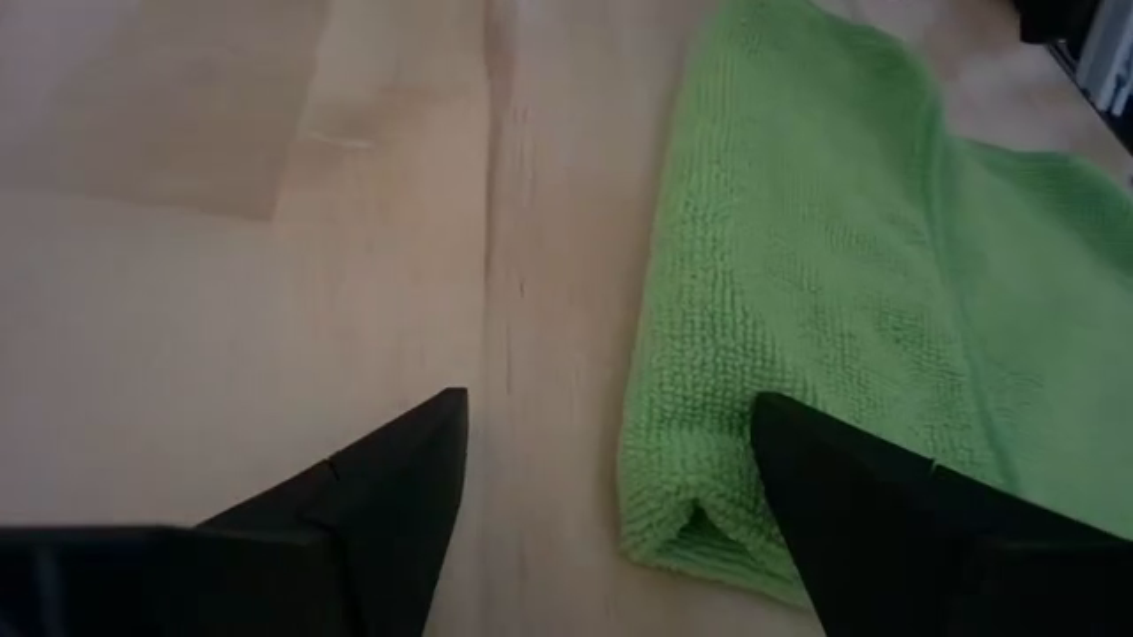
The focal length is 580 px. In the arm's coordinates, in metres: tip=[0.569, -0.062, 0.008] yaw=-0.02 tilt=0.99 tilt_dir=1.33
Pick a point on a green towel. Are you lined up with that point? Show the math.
Green towel: at (891, 282)
Where the gripper would land if lowered straight down: (624, 423)
Gap right in the image ≈ 0.078 m
Gap up in the image ≈ 0.049 m
Image right, in the arm's axes = (cos(yaw), sin(yaw)) = (cos(-0.02), sin(-0.02)) = (1.000, -0.020)
Image up, in the arm's axes = (-sin(yaw), cos(yaw)) = (0.020, 1.000)
Move = gap right × image right + gap up × image up = 0.078 × (1.000, -0.020) + 0.049 × (0.020, 1.000) = (0.079, 0.047) m
Target = tip + move = (0.569, -0.062) + (0.079, 0.047) = (0.648, -0.015) m
Length of the move = √(0.079² + 0.047²) = 0.092 m
Lined up (within 0.02 m)? 0.092 ≥ 0.02, so no
